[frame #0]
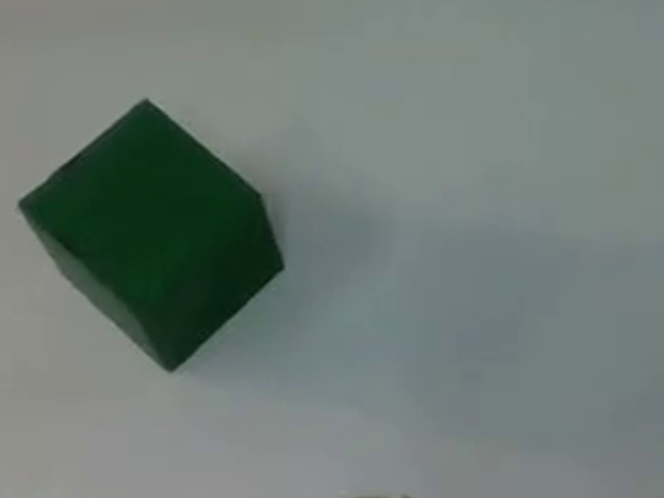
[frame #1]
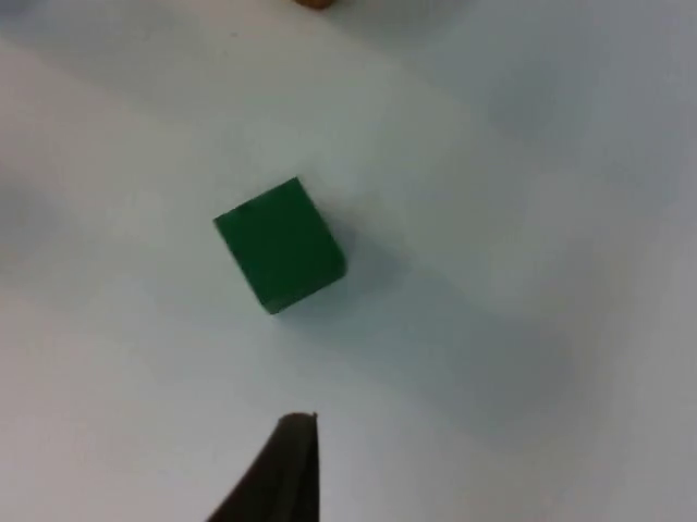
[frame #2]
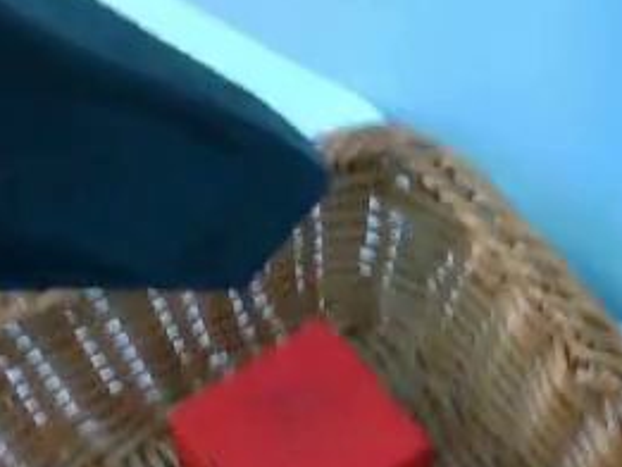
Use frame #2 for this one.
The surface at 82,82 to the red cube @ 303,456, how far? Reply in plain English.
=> Approximately 23.9 centimeters.
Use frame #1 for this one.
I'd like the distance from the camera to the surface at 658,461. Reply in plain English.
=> Its depth is about 36.4 centimeters.
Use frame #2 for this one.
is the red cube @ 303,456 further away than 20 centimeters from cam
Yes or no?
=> Yes
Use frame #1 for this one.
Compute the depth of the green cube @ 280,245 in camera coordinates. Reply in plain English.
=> It's about 33.2 centimeters away.
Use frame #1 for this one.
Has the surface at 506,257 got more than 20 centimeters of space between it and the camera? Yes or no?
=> Yes
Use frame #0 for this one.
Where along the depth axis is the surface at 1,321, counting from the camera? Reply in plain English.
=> The depth is 47.4 centimeters.
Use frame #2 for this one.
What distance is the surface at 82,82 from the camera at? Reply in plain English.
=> Roughly 13.7 centimeters from the viewpoint.
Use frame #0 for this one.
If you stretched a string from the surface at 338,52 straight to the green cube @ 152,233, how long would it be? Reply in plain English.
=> Just about 11.2 centimeters.
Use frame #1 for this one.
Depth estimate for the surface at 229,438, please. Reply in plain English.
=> Estimated at 36.0 centimeters.
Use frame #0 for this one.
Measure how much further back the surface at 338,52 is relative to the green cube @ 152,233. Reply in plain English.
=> It's 7.8 centimeters deeper.
